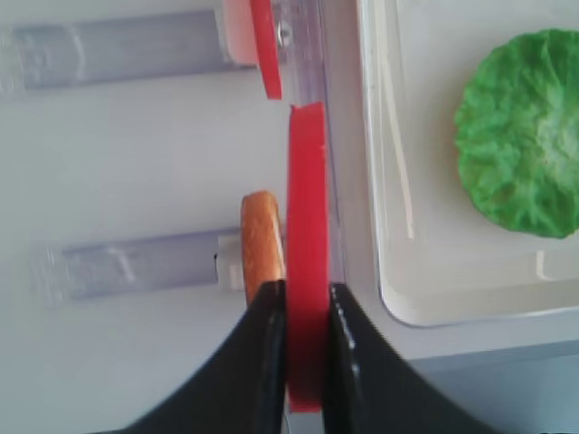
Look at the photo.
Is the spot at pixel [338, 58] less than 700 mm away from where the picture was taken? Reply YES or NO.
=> YES
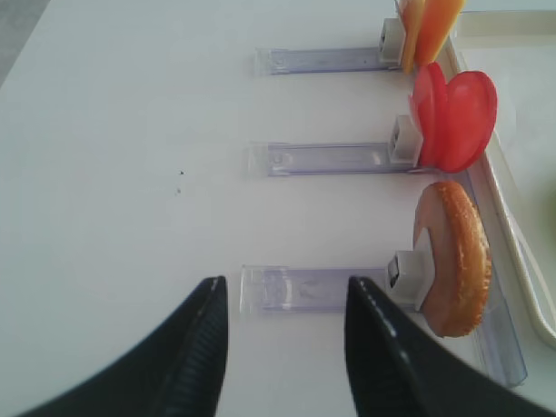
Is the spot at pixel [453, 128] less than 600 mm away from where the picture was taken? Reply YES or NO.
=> YES
